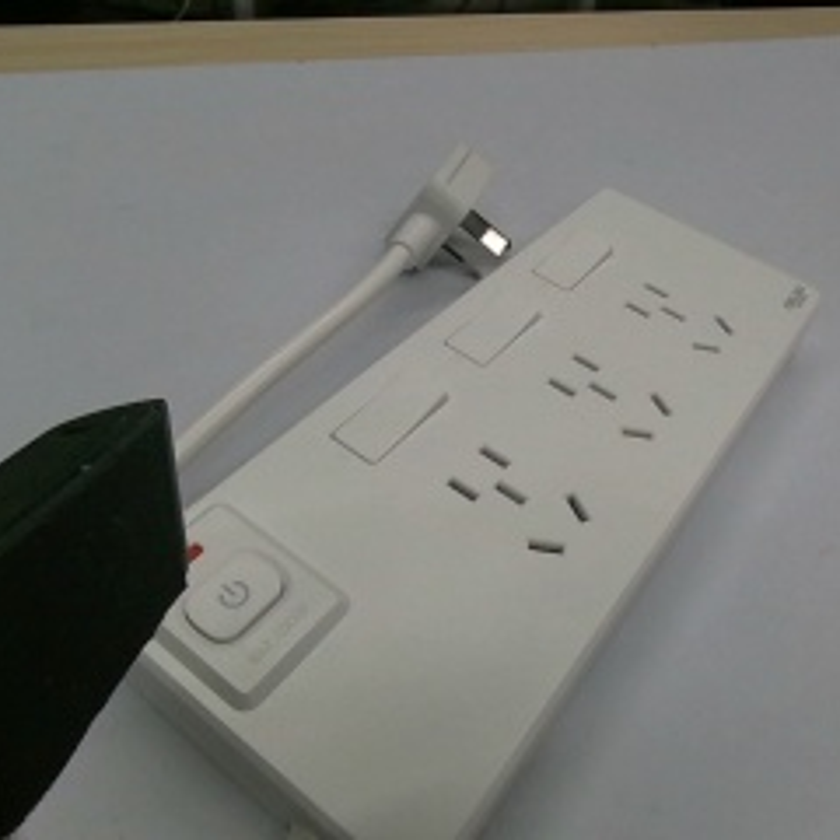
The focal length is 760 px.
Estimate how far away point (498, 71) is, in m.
0.381
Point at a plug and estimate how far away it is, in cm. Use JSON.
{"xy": [442, 215], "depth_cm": 24.3}
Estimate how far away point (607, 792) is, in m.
0.160
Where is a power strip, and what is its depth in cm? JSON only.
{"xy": [432, 540], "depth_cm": 16.6}
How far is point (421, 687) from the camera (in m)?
0.144
